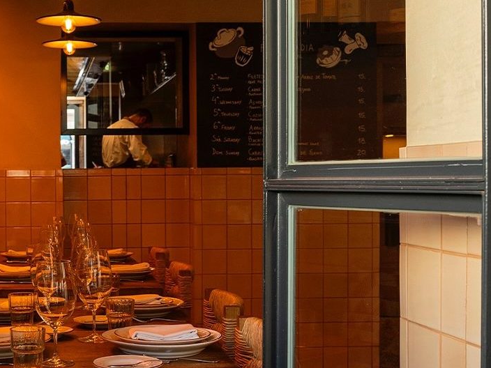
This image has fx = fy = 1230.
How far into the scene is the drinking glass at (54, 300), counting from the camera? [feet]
9.6
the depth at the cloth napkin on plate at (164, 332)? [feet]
9.7
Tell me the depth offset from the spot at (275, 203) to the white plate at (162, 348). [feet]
2.1
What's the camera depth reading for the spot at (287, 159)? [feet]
7.3
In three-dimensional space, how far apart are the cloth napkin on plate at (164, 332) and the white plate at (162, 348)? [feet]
0.2
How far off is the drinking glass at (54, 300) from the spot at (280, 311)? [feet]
2.7
